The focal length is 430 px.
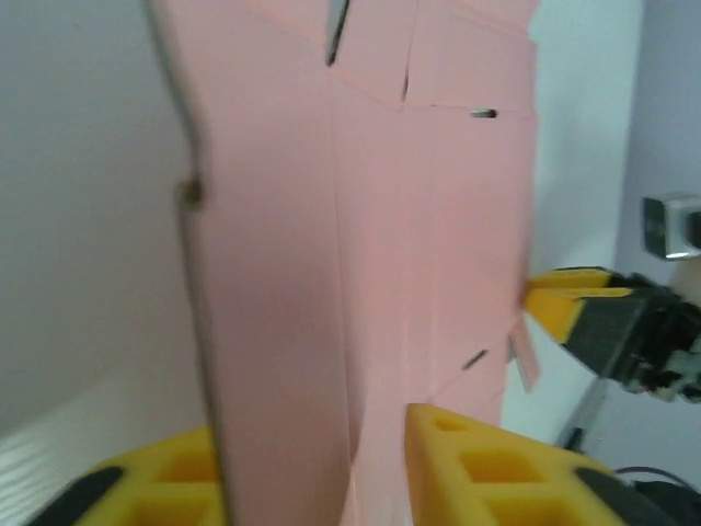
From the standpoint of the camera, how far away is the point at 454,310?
248 millimetres

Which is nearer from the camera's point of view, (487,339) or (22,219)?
(22,219)

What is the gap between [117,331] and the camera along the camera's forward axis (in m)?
0.11

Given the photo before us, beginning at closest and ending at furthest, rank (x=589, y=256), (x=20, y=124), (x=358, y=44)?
(x=20, y=124)
(x=358, y=44)
(x=589, y=256)

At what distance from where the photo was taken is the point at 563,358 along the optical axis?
1.692 ft

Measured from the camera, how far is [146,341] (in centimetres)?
11.7

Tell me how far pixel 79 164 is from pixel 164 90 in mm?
30

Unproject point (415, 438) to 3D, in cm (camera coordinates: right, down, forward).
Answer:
(1.2, 3.2, 7.7)

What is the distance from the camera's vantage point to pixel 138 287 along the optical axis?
0.11 meters

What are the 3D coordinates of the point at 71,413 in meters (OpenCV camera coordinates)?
(-0.067, 0.037, 0.104)

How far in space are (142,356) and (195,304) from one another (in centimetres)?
2.0

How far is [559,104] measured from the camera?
0.38m

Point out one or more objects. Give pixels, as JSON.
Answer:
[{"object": "sheet", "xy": [273, 273]}]

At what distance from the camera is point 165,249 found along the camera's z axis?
11.8 centimetres

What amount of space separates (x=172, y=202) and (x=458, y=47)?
0.553ft

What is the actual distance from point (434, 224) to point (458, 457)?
0.16m

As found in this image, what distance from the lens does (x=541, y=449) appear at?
69 mm

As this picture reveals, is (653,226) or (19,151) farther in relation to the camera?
(653,226)
